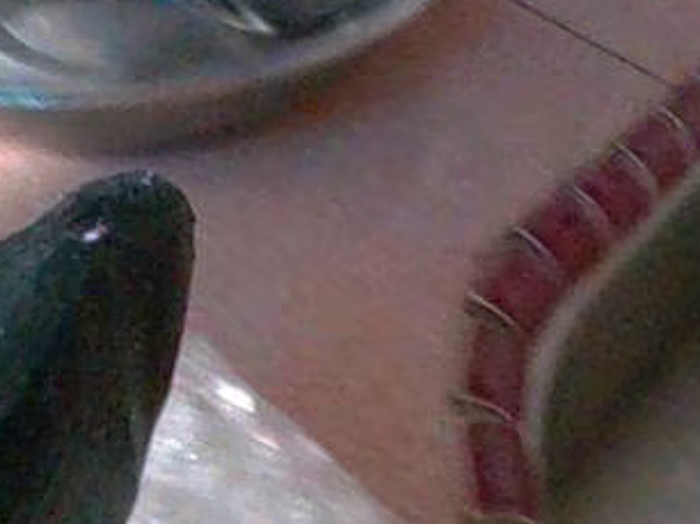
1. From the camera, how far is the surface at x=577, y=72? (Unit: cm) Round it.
Roughly 23 centimeters.
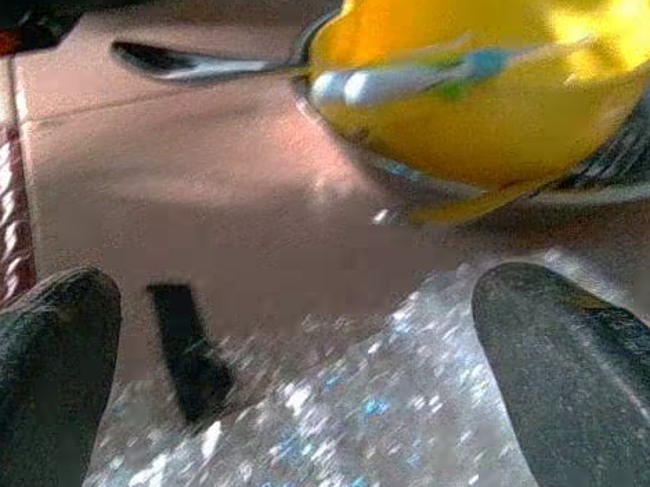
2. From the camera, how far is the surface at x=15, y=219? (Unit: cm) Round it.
Roughly 21 centimeters.
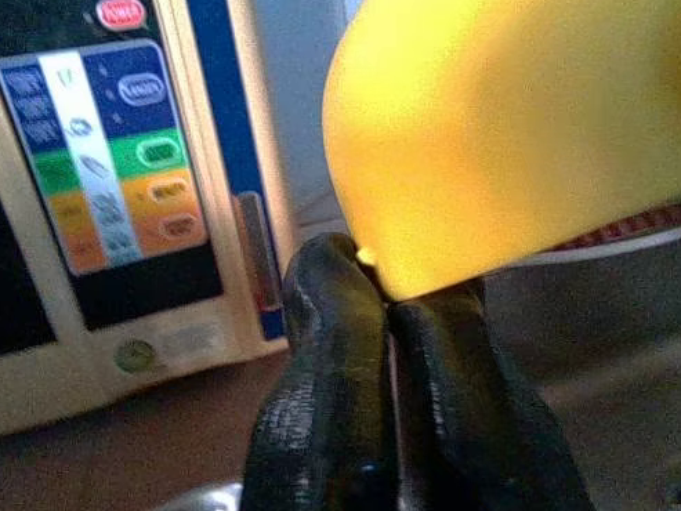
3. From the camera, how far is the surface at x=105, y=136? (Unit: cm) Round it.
Roughly 25 centimeters.
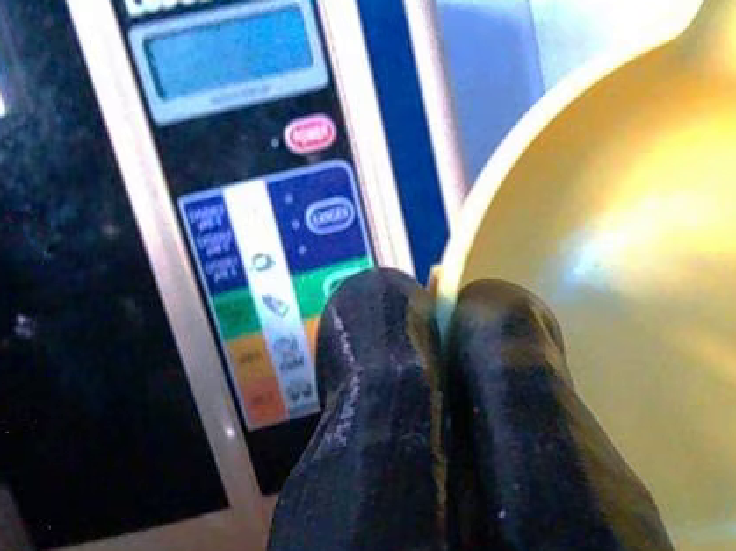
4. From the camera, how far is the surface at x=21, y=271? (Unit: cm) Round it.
Roughly 27 centimeters.
